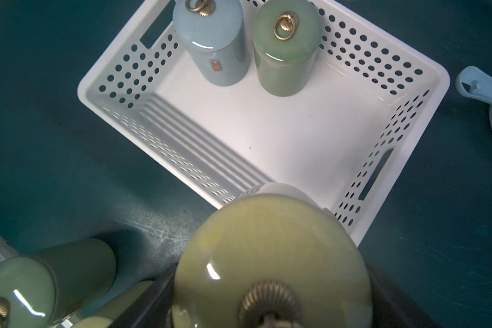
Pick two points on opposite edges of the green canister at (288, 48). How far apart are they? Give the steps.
True span ≈ 7.0 cm
Endpoints: (254, 48), (317, 48)
Apparent span = 317 - 254 = 63 px
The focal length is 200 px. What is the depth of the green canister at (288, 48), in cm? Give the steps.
Distance from the camera = focal length × true span / apparent span = 200 × 7.0 / 63 = 22.2 cm
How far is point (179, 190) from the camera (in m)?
0.29
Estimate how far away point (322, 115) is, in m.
0.29
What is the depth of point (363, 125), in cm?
29.2
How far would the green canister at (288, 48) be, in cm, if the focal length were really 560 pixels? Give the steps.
Distance from the camera = focal length × true span / apparent span = 560 × 7.0 / 63 = 62.2 cm
